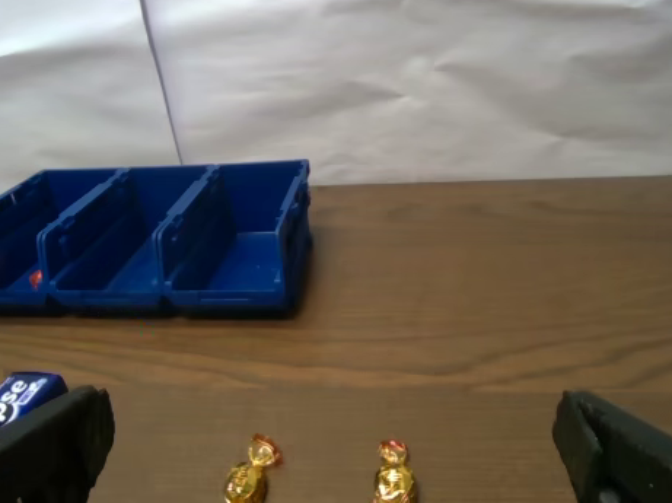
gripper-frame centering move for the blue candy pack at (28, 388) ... left: 8 in / down: 6 in
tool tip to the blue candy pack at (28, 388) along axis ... 6 in
